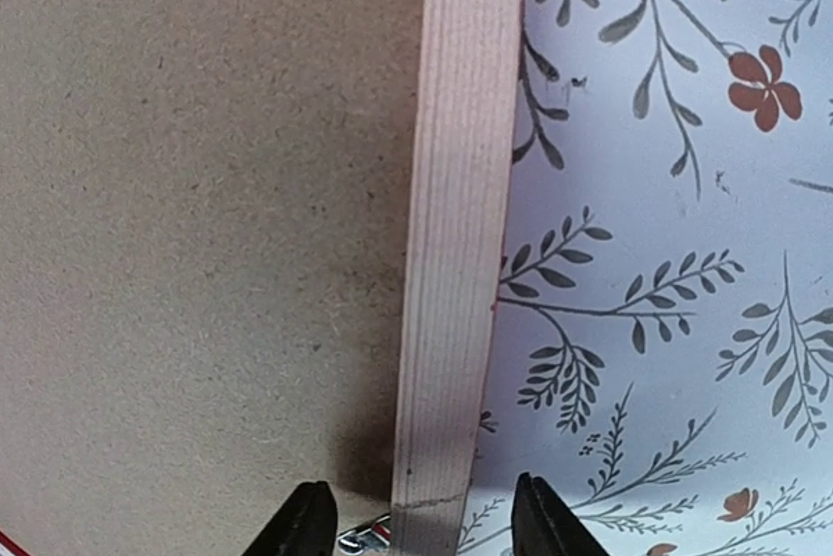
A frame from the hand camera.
Forward gap along the gripper's axis between gripper tips and the small metal clip @ (367, 537)? Answer in millimeters. A rough figure will do.
8 mm.

For alignment with the small metal clip @ (367, 537), is a left correction of the hand required?
[1] Yes [2] No
1

How much up-down offset separates the small metal clip @ (367, 537) from the TCP's approach line in the tool frame?
[1] 29 mm up [2] 29 mm down
2

